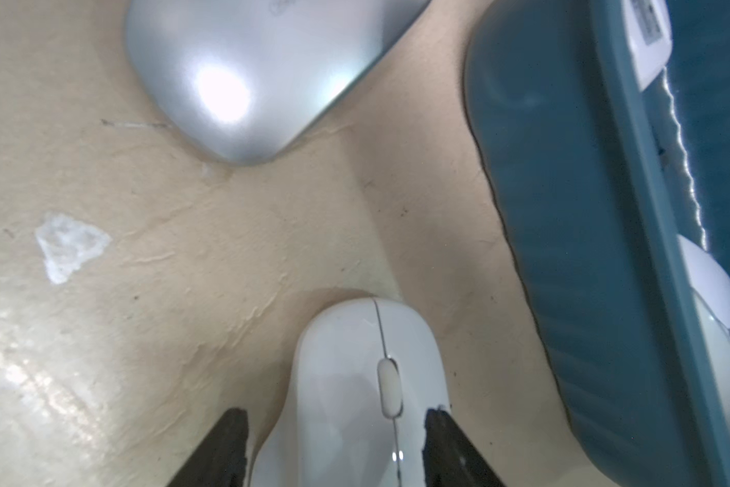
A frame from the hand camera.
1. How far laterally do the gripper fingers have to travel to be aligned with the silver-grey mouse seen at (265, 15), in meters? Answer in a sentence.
The left/right displacement of the silver-grey mouse seen at (265, 15) relative to the tool tip is 0.021 meters left.
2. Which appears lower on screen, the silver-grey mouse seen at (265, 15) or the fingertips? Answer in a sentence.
The fingertips are lower in the image.
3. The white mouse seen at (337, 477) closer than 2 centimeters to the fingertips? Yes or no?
yes
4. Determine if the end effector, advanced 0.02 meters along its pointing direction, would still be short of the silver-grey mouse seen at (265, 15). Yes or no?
yes
